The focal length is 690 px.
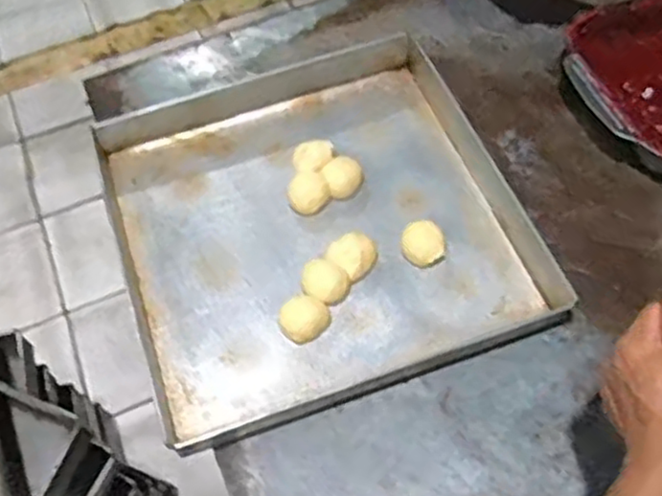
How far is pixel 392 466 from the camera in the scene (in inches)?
28.26

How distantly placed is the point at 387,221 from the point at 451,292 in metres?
0.127

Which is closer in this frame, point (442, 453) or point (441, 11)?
point (442, 453)

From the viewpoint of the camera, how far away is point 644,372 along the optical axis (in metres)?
0.490

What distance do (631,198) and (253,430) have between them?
54.6cm

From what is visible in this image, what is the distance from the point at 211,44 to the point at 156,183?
27.2 cm

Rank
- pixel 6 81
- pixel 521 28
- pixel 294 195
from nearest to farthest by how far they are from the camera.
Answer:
pixel 294 195, pixel 521 28, pixel 6 81

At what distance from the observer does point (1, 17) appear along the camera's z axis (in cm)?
217.8

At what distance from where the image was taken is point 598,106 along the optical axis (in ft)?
2.887

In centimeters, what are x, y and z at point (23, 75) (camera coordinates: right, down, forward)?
(-93.4, -52.5, 207.7)

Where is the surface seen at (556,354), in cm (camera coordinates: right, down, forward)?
(25.1, 11.9, 77.4)

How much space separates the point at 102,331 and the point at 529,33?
116.2 centimetres

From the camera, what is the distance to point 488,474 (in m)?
0.708

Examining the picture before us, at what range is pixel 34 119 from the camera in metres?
1.965

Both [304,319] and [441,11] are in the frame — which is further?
[441,11]

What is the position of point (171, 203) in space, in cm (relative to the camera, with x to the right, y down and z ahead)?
(-20.9, -5.8, 89.8)

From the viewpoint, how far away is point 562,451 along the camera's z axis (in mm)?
718

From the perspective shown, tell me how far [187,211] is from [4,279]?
97.9cm

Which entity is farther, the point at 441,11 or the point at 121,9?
the point at 121,9

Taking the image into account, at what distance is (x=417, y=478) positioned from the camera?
0.711 m

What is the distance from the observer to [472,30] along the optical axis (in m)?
1.038

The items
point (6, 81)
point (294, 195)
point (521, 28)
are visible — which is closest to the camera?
point (294, 195)

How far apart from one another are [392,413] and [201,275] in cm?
28.4
